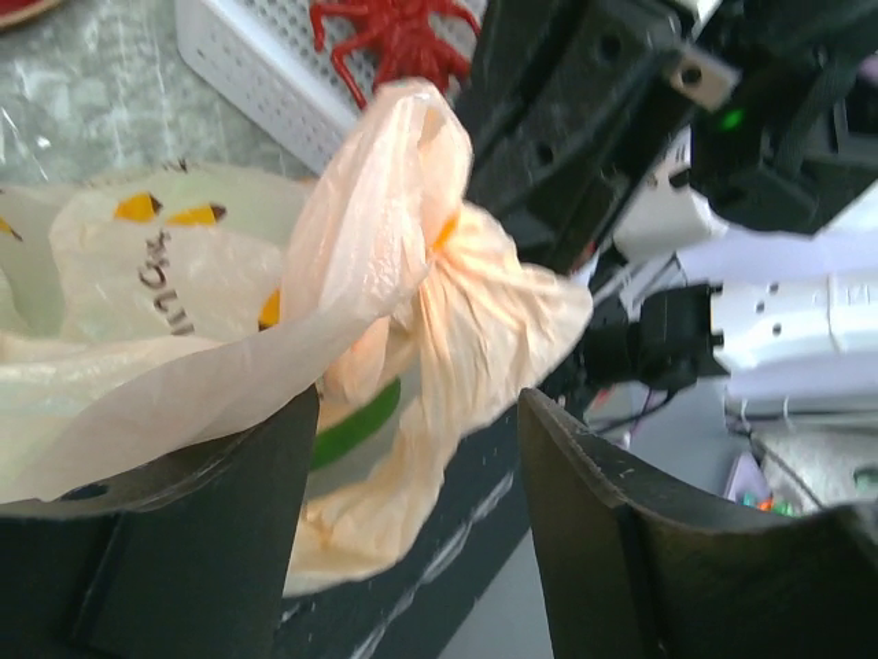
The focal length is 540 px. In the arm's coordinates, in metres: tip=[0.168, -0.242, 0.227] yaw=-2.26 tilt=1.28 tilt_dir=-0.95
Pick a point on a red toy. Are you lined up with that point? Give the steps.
Red toy: at (394, 28)
Going straight down, the gripper lands at: (180, 443)
Error right in the image ≈ 0.091 m
Error up in the image ≈ 0.316 m
Image right, in the arm's axes = (cos(yaw), sin(yaw)) = (cos(-2.26), sin(-2.26)) = (-0.636, -0.772)
Image up, in the arm's axes = (-sin(yaw), cos(yaw)) = (0.772, -0.636)
Move = error right · image right + error up · image up = 0.091 · (-0.636, -0.772) + 0.316 · (0.772, -0.636) = (0.186, -0.271) m
Target = tip + move = (0.168, -0.242) + (0.186, -0.271) = (0.354, -0.513) m
Length of the move = √(0.186² + (-0.271)²) = 0.329 m
Lined up (within 0.02 m)? 0.329 ≥ 0.02, so no
